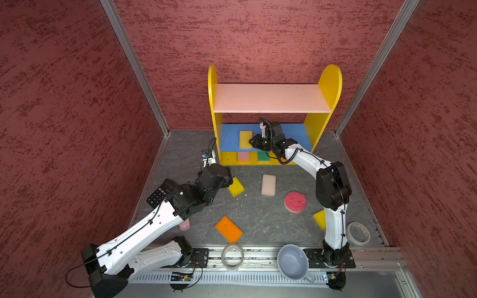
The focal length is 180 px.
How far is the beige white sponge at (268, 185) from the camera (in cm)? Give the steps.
Endpoints: (268, 174), (268, 196)
Real size ≈ 11.8 cm
Size in the image = 196 - 174 = 22 px
Distance = focal length × real size / size in the image = 180 × 11.8 / 22 = 96.5 cm
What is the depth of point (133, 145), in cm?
91.3
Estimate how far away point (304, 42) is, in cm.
83.2
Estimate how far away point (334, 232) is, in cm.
61.6
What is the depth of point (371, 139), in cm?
95.2
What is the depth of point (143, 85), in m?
0.99
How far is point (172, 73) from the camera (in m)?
0.96
